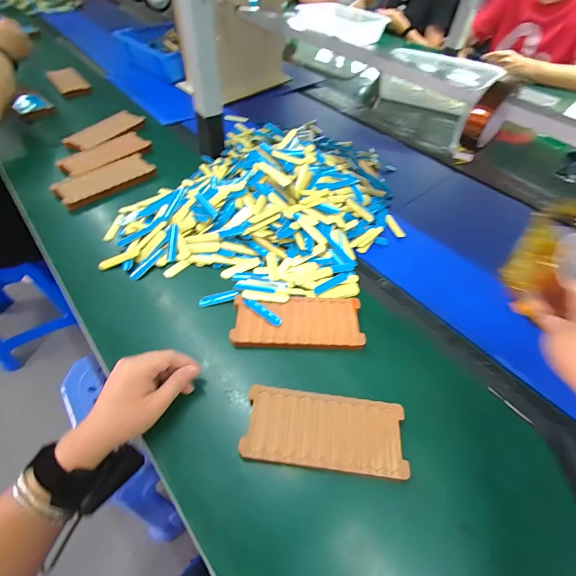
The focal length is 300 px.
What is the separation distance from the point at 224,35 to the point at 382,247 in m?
0.668

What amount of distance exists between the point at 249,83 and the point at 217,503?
37.97 inches

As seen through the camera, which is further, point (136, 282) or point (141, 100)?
point (141, 100)

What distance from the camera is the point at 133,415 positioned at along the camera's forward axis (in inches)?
11.82

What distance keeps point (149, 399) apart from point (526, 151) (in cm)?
106.6

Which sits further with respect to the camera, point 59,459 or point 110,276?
point 110,276

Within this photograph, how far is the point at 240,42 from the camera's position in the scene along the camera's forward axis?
2.557ft

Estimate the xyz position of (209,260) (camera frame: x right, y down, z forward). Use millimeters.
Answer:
(-123, -43, 475)

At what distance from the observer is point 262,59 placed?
84.2cm

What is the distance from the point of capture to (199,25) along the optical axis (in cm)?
48.1

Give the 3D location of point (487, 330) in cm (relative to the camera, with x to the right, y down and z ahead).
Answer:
(28.2, 6.1, 42.9)

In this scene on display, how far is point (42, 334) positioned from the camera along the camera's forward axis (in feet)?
3.313

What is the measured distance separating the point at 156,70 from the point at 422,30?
4.195 ft

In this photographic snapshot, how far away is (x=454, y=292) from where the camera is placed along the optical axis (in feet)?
1.572

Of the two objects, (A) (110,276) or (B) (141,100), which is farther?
(B) (141,100)

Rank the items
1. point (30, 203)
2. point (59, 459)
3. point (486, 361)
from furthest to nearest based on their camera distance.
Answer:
point (30, 203)
point (486, 361)
point (59, 459)

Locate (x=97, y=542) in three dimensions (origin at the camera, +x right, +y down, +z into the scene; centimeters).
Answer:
(-48.2, 64.4, 77.0)

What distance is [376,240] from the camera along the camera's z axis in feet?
1.714

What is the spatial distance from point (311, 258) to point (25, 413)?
1608mm

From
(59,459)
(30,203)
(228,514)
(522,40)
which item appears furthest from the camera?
(522,40)

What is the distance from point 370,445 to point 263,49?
0.978 m

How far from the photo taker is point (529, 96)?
3.214 ft

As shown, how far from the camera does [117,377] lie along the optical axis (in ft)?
1.029
